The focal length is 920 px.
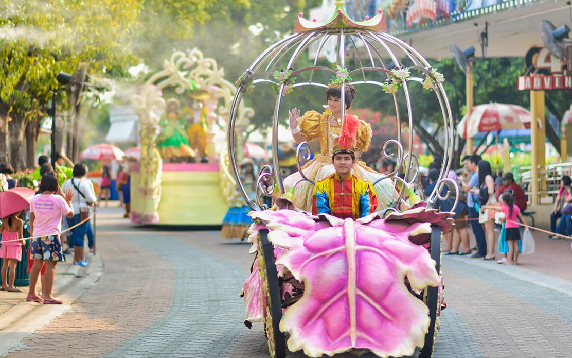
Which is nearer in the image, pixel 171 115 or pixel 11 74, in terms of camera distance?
pixel 11 74

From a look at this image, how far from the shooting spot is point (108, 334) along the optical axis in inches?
311

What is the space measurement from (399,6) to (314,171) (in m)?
14.8

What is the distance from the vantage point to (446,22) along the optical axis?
20.3 metres

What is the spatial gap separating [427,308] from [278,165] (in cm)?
219

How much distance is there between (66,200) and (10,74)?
5.33 metres

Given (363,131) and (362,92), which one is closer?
(363,131)

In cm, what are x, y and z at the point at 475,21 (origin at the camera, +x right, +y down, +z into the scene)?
(423, -350, 2037)

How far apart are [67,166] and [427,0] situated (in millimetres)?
8806

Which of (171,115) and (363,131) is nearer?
(363,131)

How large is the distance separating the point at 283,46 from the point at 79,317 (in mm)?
3326

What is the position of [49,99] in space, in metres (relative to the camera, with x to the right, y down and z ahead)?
(-5.00, -1.67, 19.35)

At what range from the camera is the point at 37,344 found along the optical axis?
7404mm

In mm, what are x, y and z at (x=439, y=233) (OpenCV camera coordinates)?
(1042, 367, 6206)

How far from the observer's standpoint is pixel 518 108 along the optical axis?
77.7 feet

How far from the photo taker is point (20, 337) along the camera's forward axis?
7753mm

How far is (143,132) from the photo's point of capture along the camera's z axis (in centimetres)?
2200

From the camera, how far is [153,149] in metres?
22.1

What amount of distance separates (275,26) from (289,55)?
6541mm

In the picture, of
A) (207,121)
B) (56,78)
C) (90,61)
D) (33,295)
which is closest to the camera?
(33,295)

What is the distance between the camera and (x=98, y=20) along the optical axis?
18544 mm

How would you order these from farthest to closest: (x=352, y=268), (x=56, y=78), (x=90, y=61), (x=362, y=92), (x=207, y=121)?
(x=362, y=92) > (x=207, y=121) > (x=90, y=61) > (x=56, y=78) > (x=352, y=268)

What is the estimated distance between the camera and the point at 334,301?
5798mm
